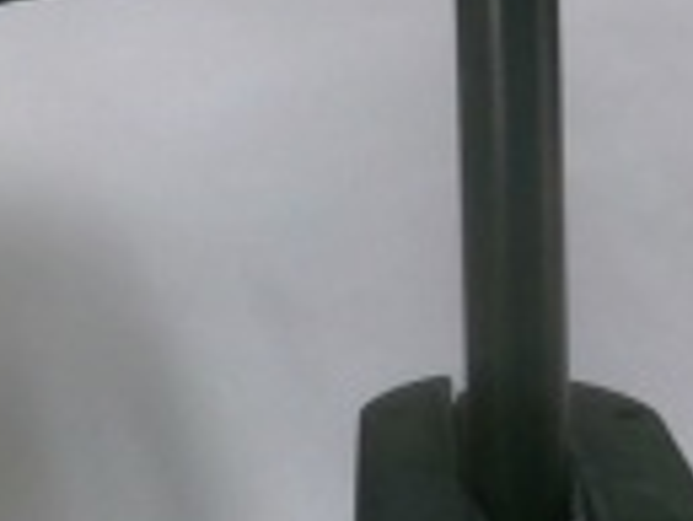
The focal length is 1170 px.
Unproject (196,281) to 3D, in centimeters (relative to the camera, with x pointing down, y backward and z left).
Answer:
(0.6, -30.7, 3.9)

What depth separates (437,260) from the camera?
0.30 meters

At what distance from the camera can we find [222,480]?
243 millimetres

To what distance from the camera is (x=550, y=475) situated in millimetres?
86

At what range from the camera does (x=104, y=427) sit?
264 millimetres

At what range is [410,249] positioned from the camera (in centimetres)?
30.4

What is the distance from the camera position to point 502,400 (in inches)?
3.46

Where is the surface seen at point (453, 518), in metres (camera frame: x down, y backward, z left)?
(0.019, -0.083, -0.008)

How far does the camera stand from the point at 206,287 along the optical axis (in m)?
0.30

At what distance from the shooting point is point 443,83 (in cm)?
37.9

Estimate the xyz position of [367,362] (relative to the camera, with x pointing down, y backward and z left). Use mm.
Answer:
(24, -268, -5)

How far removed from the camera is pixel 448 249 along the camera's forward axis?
0.30m

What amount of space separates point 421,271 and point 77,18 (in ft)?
0.77

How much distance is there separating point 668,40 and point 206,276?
0.17 meters
